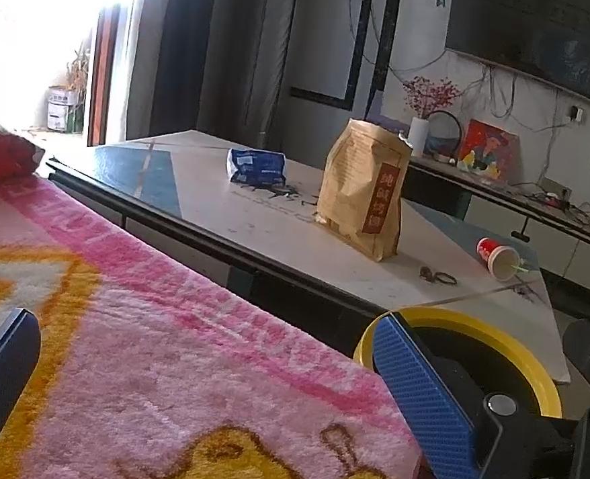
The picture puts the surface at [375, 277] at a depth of 31 inches.
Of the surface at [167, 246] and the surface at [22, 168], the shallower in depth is the surface at [22, 168].
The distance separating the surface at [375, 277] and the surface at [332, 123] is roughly 72 inches.
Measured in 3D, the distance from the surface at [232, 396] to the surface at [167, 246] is 25 inches.
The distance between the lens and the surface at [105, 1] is 62 inches.
